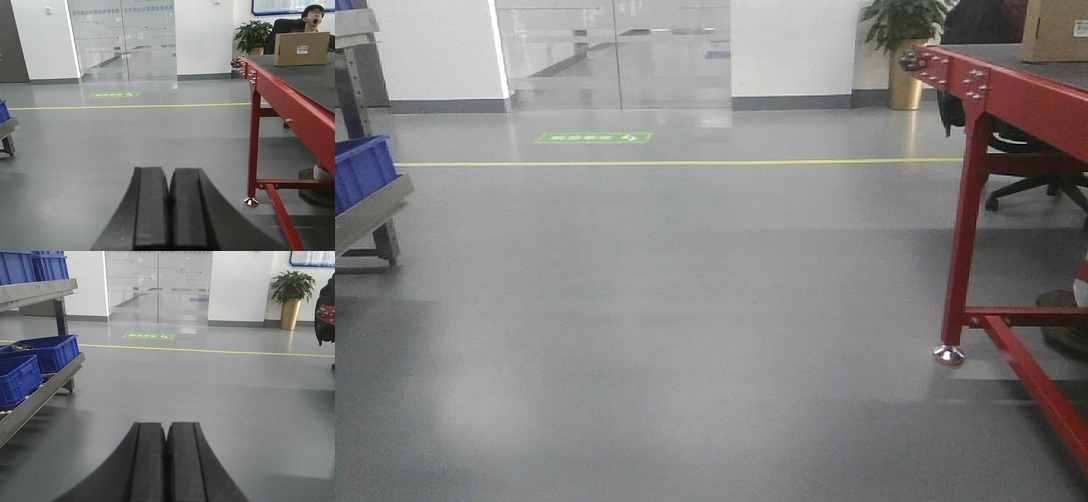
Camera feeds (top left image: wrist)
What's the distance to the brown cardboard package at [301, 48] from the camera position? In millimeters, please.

Approximately 1289 millimeters.

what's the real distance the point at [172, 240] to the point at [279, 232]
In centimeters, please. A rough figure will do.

About 142 centimeters, straight-line.

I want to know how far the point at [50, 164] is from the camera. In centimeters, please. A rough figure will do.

204 centimeters.

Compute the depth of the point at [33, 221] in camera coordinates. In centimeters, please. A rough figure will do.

That's 145 centimeters.

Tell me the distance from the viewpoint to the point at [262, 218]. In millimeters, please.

Around 1375 millimeters.

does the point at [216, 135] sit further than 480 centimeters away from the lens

no

